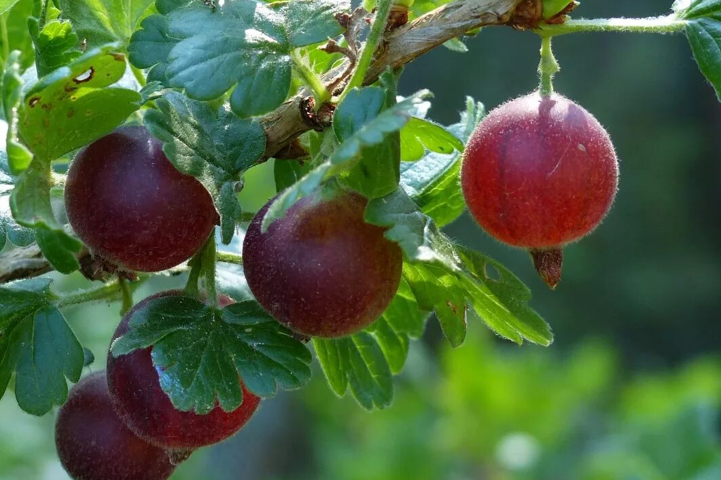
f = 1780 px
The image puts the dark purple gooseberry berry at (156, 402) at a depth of 18 centimetres.
